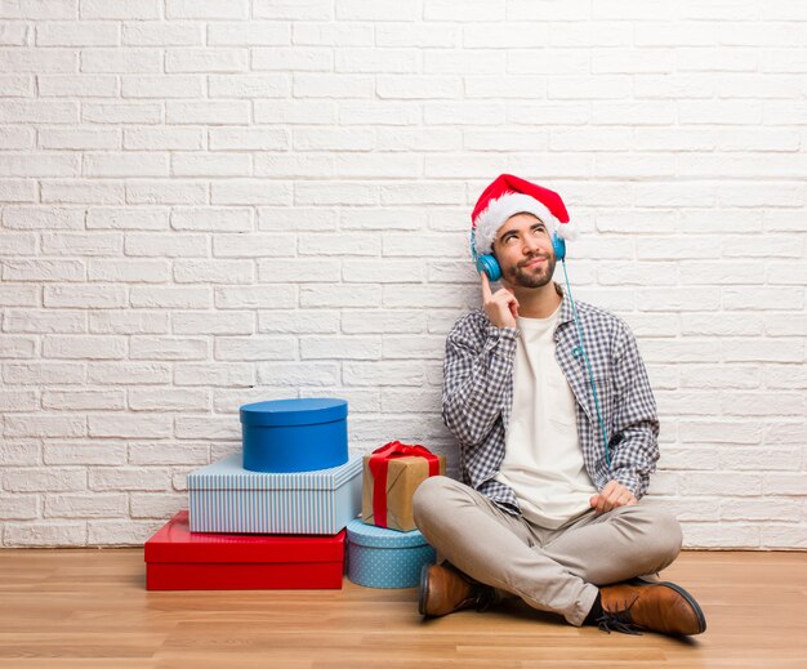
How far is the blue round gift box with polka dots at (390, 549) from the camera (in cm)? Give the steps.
Endpoints: (346, 553), (435, 553)
Actual size ≈ 23.9 cm
Size in pixels = 435 - 346 = 89 px
Focal length ≈ 810 px
Depth = focal length · actual size / size in pixels = 810 · 23.9 / 89 = 217.5 cm
